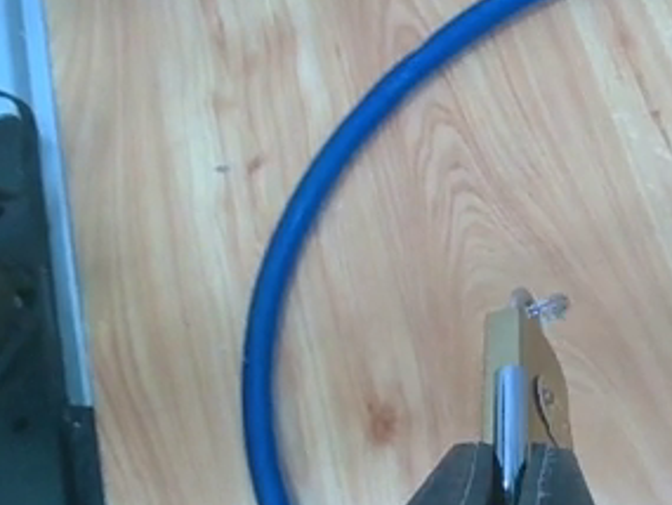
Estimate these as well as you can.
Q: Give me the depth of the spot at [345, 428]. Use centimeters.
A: 38.3 centimeters.
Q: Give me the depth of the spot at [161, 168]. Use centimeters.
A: 46.6 centimeters.
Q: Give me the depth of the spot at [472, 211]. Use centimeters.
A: 39.9 centimeters.
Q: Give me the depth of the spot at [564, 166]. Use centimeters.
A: 39.0 centimeters.
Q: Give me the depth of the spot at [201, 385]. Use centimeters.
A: 41.5 centimeters.
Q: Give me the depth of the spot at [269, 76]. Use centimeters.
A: 46.4 centimeters.
